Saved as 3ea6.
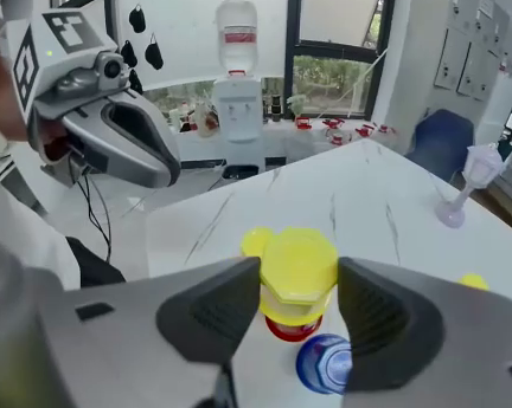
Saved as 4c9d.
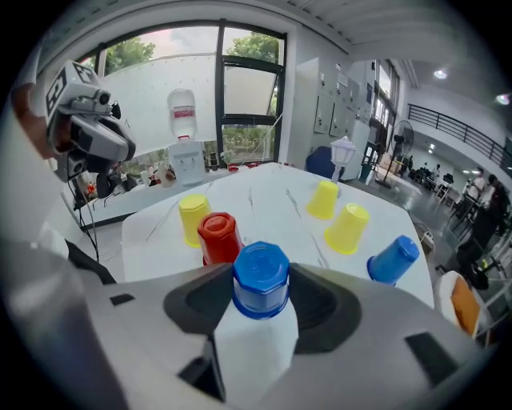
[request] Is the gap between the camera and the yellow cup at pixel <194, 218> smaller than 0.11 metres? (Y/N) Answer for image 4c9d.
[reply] N.
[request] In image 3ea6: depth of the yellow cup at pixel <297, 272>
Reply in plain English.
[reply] From where the picture was taken, the yellow cup at pixel <297, 272> is about 0.110 metres away.
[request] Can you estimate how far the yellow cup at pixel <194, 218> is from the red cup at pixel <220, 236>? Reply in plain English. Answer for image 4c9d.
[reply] The yellow cup at pixel <194, 218> lies at a distance from the red cup at pixel <220, 236> of about 0.081 metres.
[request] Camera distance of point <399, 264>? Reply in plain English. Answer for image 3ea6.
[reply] The range from the camera to point <399, 264> is 0.236 metres.
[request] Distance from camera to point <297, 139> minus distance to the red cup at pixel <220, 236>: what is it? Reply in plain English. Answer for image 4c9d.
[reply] Measured from the camera, point <297, 139> sits behind the red cup at pixel <220, 236> by 1.322 metres.
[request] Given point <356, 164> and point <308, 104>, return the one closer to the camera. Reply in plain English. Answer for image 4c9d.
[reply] Of point <356, 164> and point <308, 104>, the camera is closer to point <308, 104>.
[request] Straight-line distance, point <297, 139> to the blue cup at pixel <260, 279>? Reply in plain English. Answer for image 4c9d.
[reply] The distance of point <297, 139> from the blue cup at pixel <260, 279> is about 1.701 metres.
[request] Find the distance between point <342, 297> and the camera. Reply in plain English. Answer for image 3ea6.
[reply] The depth at point <342, 297> is 0.103 metres.
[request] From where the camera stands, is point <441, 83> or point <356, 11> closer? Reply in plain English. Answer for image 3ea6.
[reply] Comparing point <441, 83> with point <356, 11>, the nearer to the camera is point <441, 83>.
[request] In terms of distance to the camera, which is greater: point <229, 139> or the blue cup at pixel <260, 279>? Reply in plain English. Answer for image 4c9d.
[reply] Measured from the camera, the farther of point <229, 139> and the blue cup at pixel <260, 279> is point <229, 139>.
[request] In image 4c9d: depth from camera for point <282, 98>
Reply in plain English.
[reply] The depth of point <282, 98> is 1.458 metres.
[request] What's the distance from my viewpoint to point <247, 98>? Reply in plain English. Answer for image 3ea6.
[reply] The picture puts point <247, 98> at a depth of 1.034 metres.
